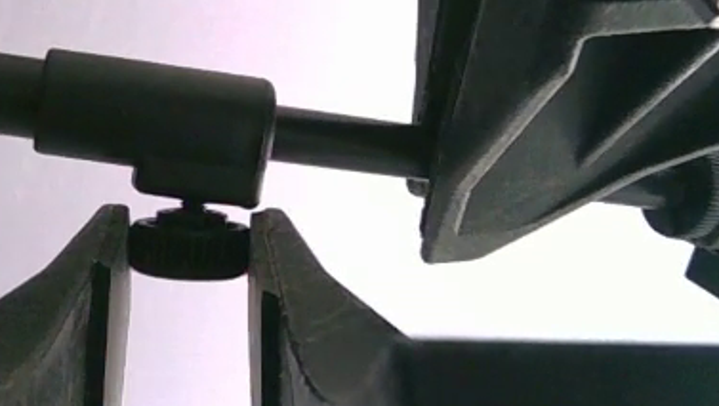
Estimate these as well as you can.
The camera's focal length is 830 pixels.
Query: depth check: the spot at pixel (79,130) vs the spot at pixel (672,111), which is farther
Answer in JSON.
Result: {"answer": "spot at pixel (672,111)"}
Query: depth check: the spot at pixel (370,248) vs the spot at pixel (571,170), which is farther
Answer in JSON.
Result: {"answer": "spot at pixel (370,248)"}
Query: depth check: the spot at pixel (443,229) vs the spot at pixel (149,14), which is farther
Answer in JSON.
Result: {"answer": "spot at pixel (149,14)"}
Query: How much is the distance from the spot at pixel (443,229) to the spot at pixel (79,130)? [centimeters] Answer in JSON.
Result: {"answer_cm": 6.9}
Query: How distant is the spot at pixel (571,170) from the spot at pixel (370,248)? [centimeters] Answer in JSON.
Result: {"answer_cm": 55.6}
Query: What distance separates the spot at pixel (510,109) from the camera? [centimeters] Answer in JSON.
Result: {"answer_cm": 11.8}
